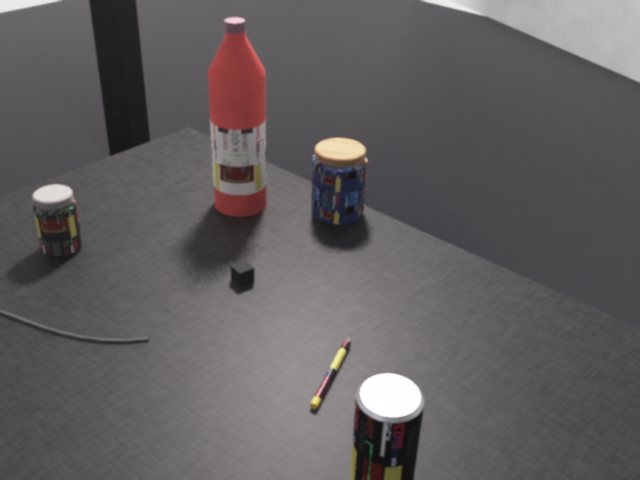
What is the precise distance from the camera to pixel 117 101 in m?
3.183

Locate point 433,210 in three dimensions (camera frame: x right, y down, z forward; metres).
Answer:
(0.464, -0.121, 3.078)

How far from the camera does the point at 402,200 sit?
314.2cm

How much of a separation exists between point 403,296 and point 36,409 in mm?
502

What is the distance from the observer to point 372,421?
0.709 meters

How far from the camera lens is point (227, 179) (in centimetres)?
121.0

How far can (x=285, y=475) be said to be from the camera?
0.794 m

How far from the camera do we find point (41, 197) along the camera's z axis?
108.4cm

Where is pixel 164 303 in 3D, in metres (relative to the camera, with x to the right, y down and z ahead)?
(-0.215, 0.088, 1.039)

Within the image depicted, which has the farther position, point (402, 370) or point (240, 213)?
point (240, 213)

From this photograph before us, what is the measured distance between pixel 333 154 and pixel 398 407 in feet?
1.806

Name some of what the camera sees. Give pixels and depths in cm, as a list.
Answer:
- jar (57, 220): 108.9 cm

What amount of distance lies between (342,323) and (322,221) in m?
0.262

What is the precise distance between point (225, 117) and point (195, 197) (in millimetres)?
194

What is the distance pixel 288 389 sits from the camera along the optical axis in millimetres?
903

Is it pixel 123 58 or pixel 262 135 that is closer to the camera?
pixel 262 135

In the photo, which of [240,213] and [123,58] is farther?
[123,58]

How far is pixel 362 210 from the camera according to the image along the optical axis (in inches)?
48.72
